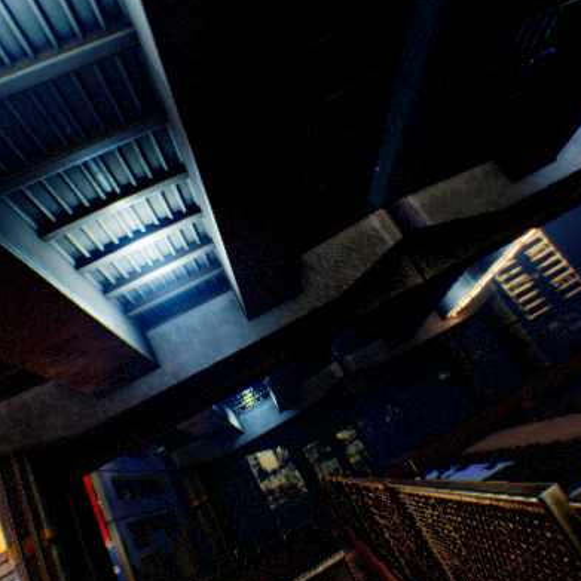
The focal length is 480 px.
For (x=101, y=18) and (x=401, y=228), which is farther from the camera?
(x=401, y=228)

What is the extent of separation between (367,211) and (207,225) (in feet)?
39.2

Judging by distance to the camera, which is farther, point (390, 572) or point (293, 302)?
point (293, 302)

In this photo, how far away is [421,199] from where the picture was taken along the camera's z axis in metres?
17.8

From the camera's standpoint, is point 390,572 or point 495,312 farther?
point 495,312

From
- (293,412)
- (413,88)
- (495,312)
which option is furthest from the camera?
(495,312)

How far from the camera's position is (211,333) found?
1615 cm

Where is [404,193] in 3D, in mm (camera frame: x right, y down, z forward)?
(4457, -3845, 18573)

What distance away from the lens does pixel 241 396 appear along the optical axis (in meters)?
34.4

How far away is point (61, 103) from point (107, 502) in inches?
1043

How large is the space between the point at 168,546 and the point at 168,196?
3253 centimetres

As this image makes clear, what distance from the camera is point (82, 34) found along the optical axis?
668 cm

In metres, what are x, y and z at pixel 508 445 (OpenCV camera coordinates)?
(7.31, 5.14, 16.40)

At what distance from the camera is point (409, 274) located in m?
18.3

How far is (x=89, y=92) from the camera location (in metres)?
7.70

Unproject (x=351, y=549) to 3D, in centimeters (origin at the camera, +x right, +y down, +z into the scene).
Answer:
(176, 756, 1445)

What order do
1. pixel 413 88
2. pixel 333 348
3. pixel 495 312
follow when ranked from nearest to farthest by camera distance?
pixel 413 88
pixel 495 312
pixel 333 348

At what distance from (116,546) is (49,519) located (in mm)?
14353

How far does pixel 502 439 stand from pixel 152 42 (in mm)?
17966

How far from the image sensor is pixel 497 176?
1814cm

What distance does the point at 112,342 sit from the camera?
12.5 m

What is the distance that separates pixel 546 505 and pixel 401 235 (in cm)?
1674

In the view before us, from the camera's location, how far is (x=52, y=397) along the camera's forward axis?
1550 centimetres
